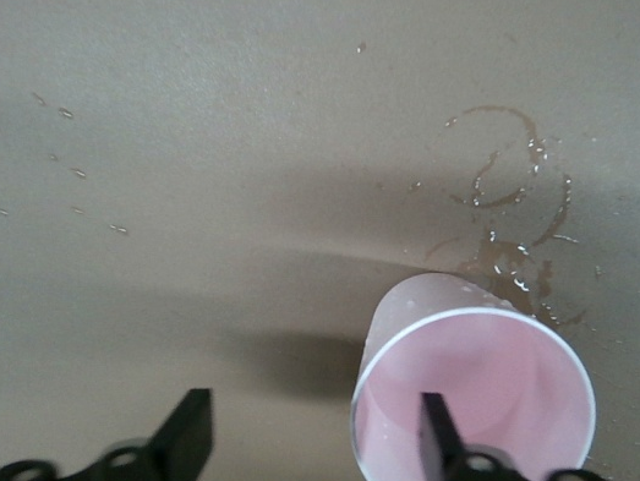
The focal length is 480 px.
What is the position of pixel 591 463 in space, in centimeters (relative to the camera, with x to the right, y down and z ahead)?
(14.0, 11.5, 23.3)

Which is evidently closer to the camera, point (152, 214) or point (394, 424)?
point (394, 424)

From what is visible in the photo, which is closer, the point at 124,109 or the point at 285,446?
the point at 124,109

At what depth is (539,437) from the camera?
16.6 centimetres

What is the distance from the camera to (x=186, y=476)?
0.440 ft

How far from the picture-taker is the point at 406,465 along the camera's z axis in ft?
0.537

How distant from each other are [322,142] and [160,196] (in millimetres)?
78

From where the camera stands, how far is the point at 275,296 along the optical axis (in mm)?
227

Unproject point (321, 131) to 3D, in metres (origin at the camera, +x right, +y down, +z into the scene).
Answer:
(0.001, -0.048, 0.210)

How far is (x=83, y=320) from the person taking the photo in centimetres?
23.5

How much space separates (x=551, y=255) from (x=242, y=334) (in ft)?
0.494

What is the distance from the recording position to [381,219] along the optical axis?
0.709ft

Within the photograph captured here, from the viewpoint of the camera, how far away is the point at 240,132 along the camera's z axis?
213mm

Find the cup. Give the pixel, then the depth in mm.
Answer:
(501, 365), 211 mm

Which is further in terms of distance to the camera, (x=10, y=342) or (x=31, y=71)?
(x=10, y=342)

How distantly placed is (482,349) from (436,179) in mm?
82

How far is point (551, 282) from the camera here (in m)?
0.216

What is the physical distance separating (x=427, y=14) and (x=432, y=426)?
163mm
